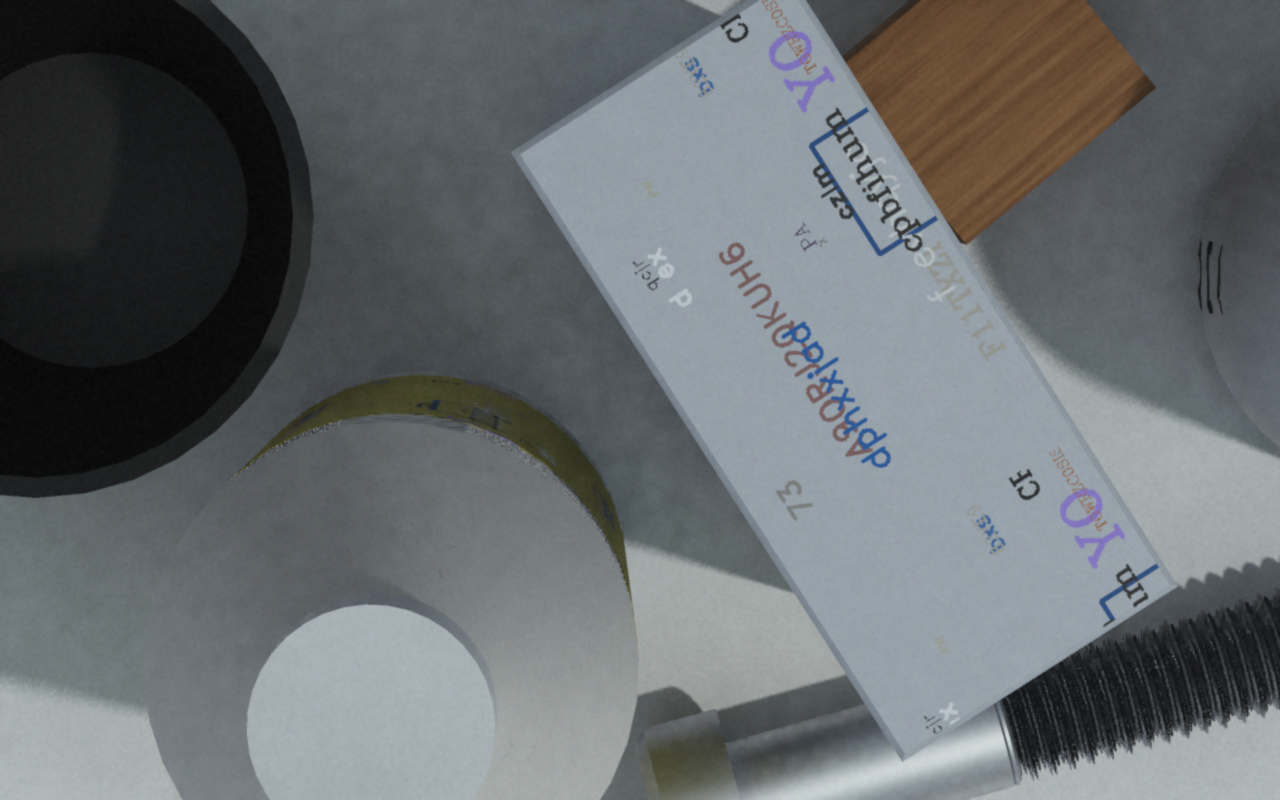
- Need to know how much deeper pixel (1026,321) is than the box at (844,369). Report lengths in cm. Round it. Leave out the unit.
= 18
- Say the depth of the bottle at (399,609). Report lengths in cm. Round it. Leave out the unit.
= 49
- Distance, the box at (844,369) to the block at (993,95), in cm? Round it. Leave out the unit.
= 14
